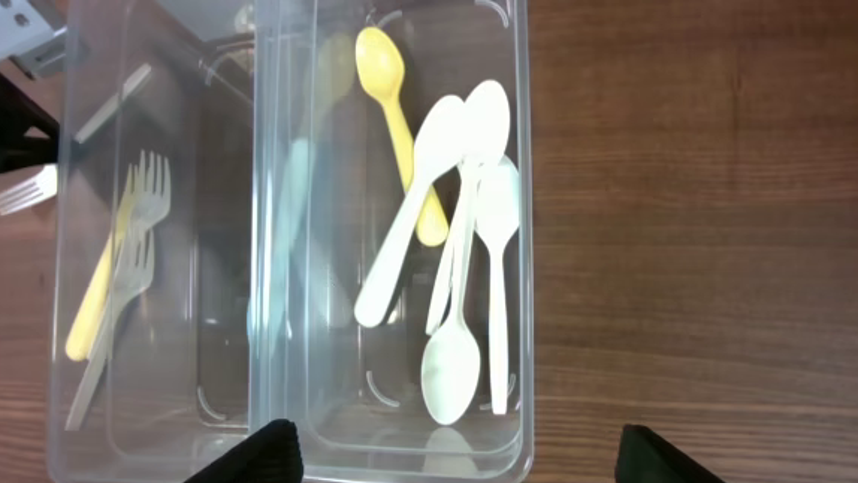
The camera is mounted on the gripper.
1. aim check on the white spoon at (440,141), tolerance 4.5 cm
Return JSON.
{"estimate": true}
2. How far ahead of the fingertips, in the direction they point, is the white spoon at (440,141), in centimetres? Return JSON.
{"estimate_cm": 24.3}
